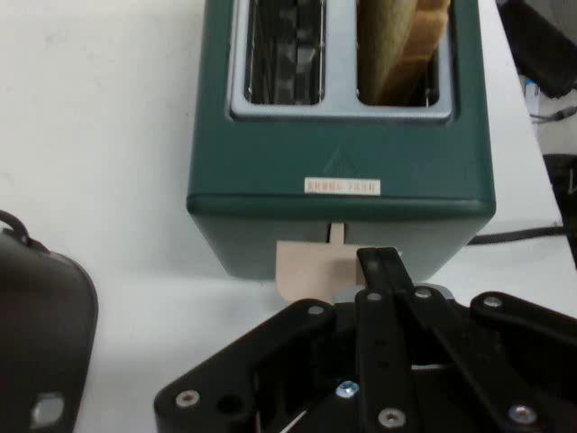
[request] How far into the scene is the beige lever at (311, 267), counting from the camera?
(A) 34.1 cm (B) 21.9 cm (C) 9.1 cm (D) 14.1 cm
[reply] B
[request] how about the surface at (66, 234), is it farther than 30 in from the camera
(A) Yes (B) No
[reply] B
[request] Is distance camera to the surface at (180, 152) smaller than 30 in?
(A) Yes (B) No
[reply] A
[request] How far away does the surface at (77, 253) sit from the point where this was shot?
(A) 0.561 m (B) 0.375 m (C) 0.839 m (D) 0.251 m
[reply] B
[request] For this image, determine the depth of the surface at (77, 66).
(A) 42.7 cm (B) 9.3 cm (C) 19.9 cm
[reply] A
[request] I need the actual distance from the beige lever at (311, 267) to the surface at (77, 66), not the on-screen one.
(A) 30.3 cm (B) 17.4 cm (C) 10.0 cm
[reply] A
